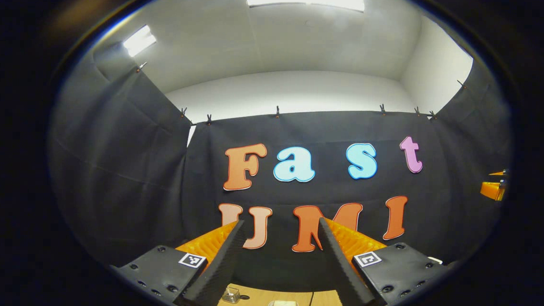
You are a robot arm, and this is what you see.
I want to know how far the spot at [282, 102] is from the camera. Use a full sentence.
The distance from the camera to the spot at [282, 102] is 170.5 cm.
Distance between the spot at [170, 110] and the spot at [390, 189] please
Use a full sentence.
The spot at [170, 110] and the spot at [390, 189] are 127.3 cm apart.
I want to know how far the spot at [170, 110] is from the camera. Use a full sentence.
Relative to the camera, the spot at [170, 110] sits at a depth of 73.0 cm.
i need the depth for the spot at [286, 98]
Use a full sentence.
The spot at [286, 98] has a depth from the camera of 170.8 cm.
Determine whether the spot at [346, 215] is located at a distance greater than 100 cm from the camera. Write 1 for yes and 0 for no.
0
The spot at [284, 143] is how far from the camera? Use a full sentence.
The camera's distance to the spot at [284, 143] comes out to 74.3 cm.
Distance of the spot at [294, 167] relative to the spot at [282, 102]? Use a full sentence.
The estimated distance from the spot at [294, 167] to the spot at [282, 102] is 127.2 cm.
